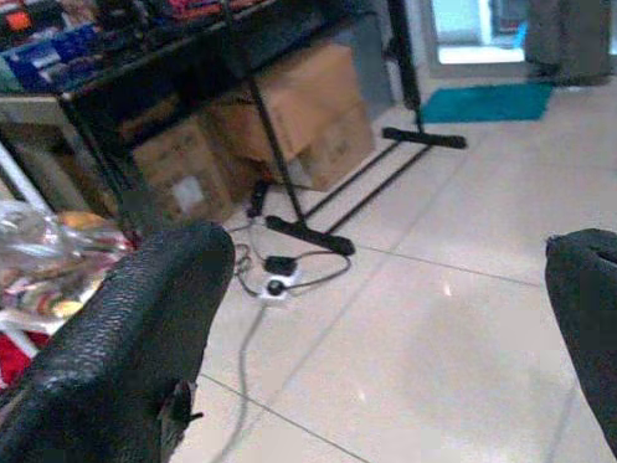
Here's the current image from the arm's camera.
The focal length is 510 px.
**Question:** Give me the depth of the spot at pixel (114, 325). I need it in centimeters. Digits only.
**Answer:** 6.7

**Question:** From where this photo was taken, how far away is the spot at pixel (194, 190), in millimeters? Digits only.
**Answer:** 1623

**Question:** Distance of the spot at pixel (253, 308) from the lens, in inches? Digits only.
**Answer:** 54.2

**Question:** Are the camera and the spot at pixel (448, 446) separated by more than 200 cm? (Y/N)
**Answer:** N

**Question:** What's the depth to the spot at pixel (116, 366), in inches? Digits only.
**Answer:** 2.5

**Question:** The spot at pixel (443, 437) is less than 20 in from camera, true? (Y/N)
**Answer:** N

